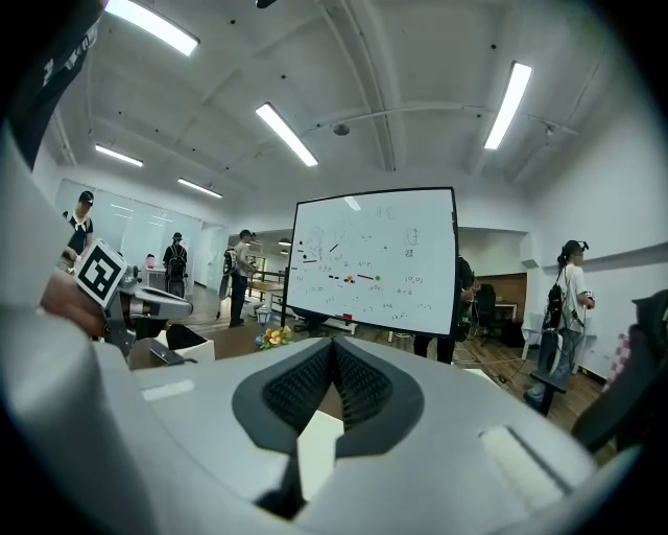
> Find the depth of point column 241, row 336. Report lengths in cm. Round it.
71
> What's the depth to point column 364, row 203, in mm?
1049
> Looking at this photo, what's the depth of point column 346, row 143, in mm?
2609
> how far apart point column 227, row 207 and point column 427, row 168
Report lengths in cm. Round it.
608
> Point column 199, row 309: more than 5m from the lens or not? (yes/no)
No.
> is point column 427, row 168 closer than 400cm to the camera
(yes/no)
Yes.
